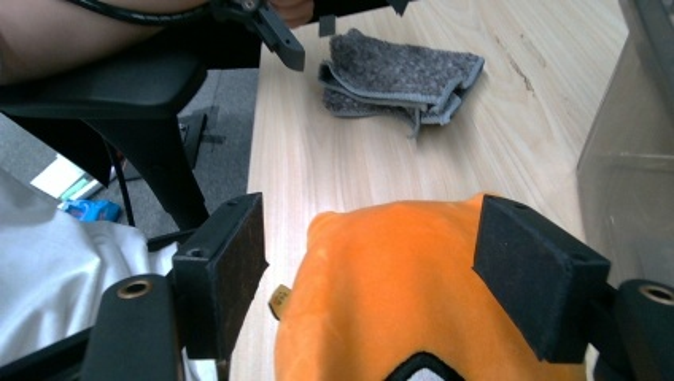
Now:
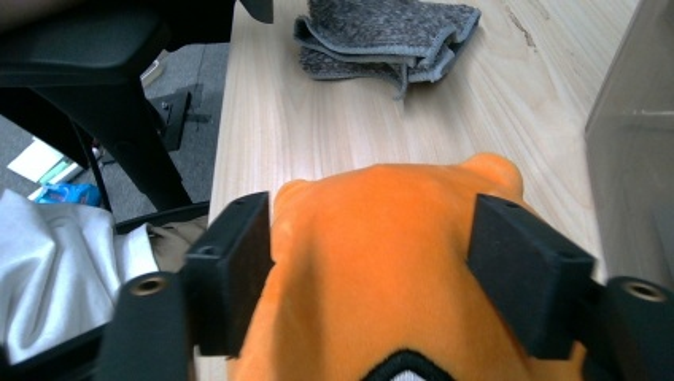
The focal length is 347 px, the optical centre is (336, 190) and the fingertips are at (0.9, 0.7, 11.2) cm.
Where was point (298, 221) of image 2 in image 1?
[332, 249]
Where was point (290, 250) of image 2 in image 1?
[327, 273]
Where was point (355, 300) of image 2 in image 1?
[383, 314]
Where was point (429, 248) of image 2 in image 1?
[441, 274]
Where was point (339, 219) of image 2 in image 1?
[367, 249]
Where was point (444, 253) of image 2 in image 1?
[452, 277]
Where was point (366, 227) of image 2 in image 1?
[390, 256]
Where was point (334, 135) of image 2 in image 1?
[354, 168]
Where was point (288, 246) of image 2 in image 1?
[325, 270]
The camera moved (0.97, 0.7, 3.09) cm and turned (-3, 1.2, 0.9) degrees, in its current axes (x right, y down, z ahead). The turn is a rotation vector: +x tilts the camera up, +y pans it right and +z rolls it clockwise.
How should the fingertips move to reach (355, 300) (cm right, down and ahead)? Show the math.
In image 1: (383, 314)
Lens distortion: small
Without the rotation = (383, 314) rotated by (3, -1.2, -0.9) degrees = (377, 293)
Shift in x = 377 - 355 = 22 px
Pixels from centre = 377 - 336 = 41 px
Depth = (focal length * move right - pixels from centre * move ahead) / shift = (347 * 0.97 - 41 * 3.09) / 22 = (336.59 - 126.69) / 22 = 209.9 / 22 = 9.5 cm
Right of the camera = (x - centre x) * depth / focal length = (355 - 336) * 9.5 / 347 = 0.5 cm
Down from the camera = (y - centre y) * depth / focal length = (300 - 190) * 9.5 / 347 = 3.0 cm
From the fingertips = (right, down, depth) - fingertips = (0.5, 3.0, 9.5) - (0.9, 0.7, 11.2) = (-0.4, 2.3, -1.7) cm
Would the fingertips close on that exact spot? maybe
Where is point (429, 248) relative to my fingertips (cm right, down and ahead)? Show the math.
In image 1: (441, 274)
Lens distortion: small
Without the rotation = (441, 274) rotated by (3, -1.2, -0.9) degrees = (433, 253)
Shift in y = 253 - 248 = 5 px, too small to triangulate
Depth: about 9.8 cm
Right of the camera = (x - centre x) * depth / focal length = (429 - 336) * 9.8 / 347 = 2.6 cm
Down from the camera = (y - centre y) * depth / focal length = (248 - 190) * 9.8 / 347 = 1.6 cm
From the fingertips = (right, down, depth) - fingertips = (2.6, 1.6, 9.8) - (0.9, 0.7, 11.2) = (1.7, 0.9, -1.4) cm
Would the fingertips close on that exact spot? yes
